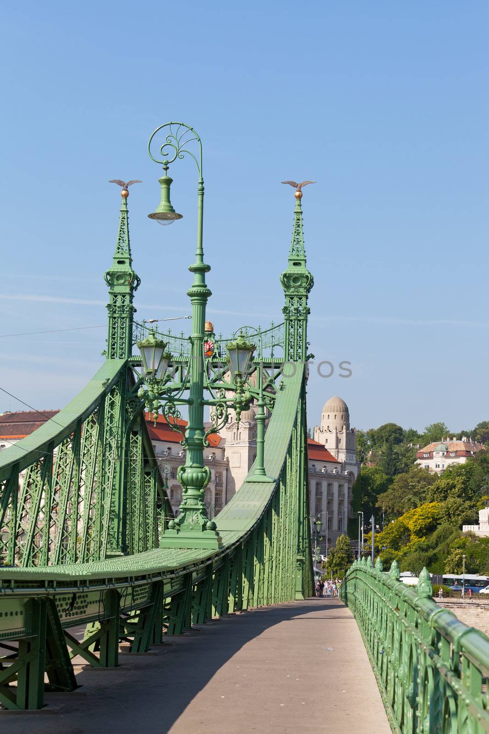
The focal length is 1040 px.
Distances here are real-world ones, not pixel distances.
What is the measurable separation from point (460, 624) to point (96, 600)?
597 cm

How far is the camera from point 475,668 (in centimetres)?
397

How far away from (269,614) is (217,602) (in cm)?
217

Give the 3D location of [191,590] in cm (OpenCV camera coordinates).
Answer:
(-81, 344, 1598)

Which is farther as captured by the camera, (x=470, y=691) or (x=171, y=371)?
(x=171, y=371)

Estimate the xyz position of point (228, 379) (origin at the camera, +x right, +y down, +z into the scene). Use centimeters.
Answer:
(-93, 73, 6197)

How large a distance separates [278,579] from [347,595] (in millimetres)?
2022

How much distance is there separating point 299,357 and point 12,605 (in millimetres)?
23550

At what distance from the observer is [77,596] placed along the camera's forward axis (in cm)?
917

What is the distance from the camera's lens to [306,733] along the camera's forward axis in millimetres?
7480

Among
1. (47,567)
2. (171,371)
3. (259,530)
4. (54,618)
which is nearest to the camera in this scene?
(54,618)

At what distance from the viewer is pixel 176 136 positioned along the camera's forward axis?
18734mm

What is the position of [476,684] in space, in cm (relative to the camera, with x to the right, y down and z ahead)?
(89, 121, 397)

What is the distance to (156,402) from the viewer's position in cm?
1895

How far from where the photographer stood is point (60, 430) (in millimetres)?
22234

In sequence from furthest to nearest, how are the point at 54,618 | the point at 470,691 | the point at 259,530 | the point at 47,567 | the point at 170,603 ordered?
the point at 259,530 > the point at 170,603 > the point at 47,567 > the point at 54,618 > the point at 470,691

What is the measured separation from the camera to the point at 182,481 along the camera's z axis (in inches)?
664

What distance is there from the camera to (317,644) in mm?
13891

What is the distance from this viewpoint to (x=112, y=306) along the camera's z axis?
30.5m

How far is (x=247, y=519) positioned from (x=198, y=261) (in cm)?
806

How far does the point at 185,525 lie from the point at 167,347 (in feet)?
40.7

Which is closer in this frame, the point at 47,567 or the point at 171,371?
the point at 47,567

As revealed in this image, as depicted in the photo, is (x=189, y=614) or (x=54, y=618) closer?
(x=54, y=618)
